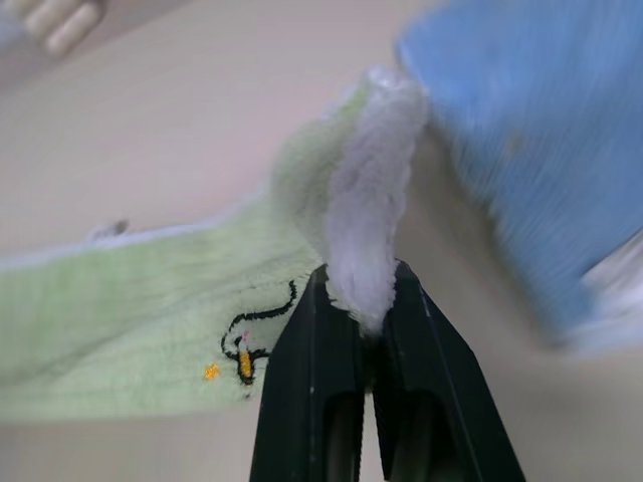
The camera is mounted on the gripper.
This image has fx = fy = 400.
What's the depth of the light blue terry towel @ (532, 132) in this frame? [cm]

14.9 cm

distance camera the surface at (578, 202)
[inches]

5.3 in

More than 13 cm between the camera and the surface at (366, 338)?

no

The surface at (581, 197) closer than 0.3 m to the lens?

yes

